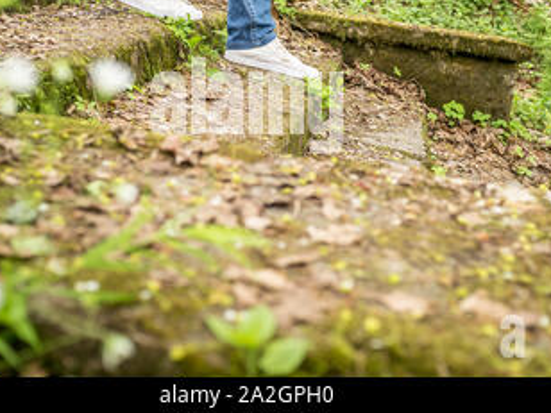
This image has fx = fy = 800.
Check whether the white sneaker at (272, 59) measures more than 0.035 m from side to side. Yes or no?
Yes.
closest to cam between the stone step at (428, 58) and the white sneaker at (272, 59)?
The white sneaker.
